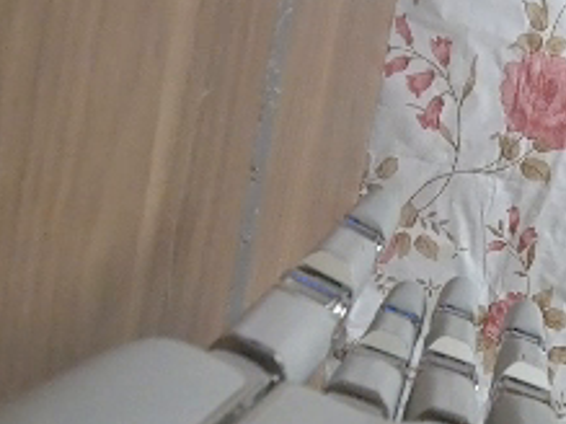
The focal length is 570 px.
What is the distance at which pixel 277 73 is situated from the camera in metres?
0.29

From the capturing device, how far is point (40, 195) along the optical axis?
0.16m

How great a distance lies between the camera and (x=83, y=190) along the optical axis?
0.17 metres

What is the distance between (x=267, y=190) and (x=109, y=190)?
0.407 ft

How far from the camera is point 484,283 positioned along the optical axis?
1.677ft

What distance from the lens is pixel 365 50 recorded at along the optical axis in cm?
44.4

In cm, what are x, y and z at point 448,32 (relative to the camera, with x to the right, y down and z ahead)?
(14.3, -14.7, 51.0)

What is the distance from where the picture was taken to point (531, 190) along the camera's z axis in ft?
1.61

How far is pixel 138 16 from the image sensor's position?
183mm

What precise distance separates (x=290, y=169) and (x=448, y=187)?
23.4cm

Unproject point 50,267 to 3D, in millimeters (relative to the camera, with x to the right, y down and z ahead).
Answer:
(-52, 14, 168)

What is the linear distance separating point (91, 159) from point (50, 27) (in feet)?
0.10

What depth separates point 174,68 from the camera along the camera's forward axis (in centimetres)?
20.4

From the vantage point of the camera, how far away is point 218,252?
10.26 inches

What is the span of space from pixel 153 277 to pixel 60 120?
6.5 centimetres

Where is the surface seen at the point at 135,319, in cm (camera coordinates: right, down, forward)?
(-4.3, 3.3, 20.9)
